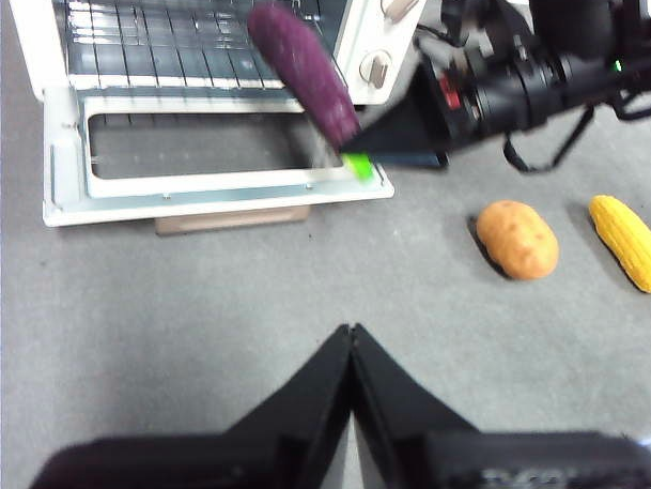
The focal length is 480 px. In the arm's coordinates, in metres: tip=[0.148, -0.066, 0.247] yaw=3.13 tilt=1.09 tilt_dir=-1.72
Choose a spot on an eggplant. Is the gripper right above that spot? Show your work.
Eggplant: at (305, 72)
Where the gripper would land: below the picture
Gap right in the picture ≈ -0.012 m
Gap up in the picture ≈ 0.279 m
Picture right, in the arm's axes = (cos(yaw), sin(yaw)) = (cos(3.13), sin(3.13)) = (-1.000, 0.012)
Picture up, in the arm's axes = (-sin(yaw), cos(yaw)) = (-0.012, -1.000)
Move = gap right × picture right + gap up × picture up = -0.012 × (-1.000, 0.012) + 0.279 × (-0.012, -1.000) = (0.009, -0.279) m
Target = tip + move = (0.148, -0.066) + (0.009, -0.279) = (0.157, -0.345) m
Length of the move = √(0.009² + (-0.279)²) = 0.279 m
Lined up (within 0.02 m)? 0.279 ≥ 0.02, so no
